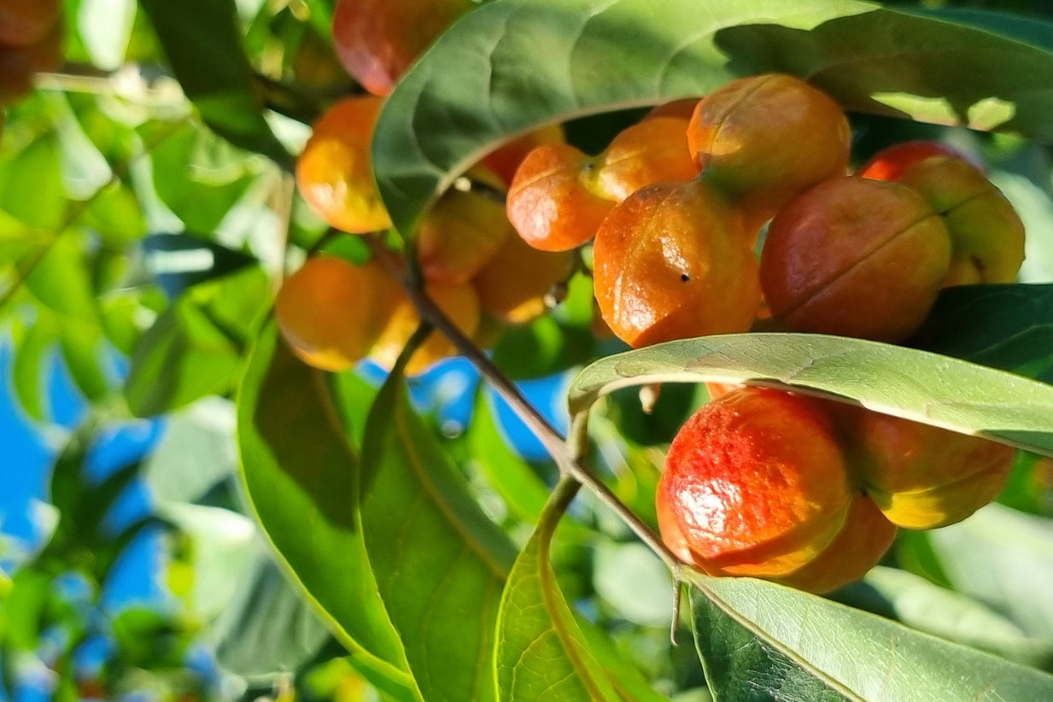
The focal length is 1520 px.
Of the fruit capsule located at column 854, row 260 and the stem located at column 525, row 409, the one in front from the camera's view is the fruit capsule.
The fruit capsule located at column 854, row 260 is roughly 18 mm across.
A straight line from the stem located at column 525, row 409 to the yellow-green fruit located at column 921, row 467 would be 57 mm long.
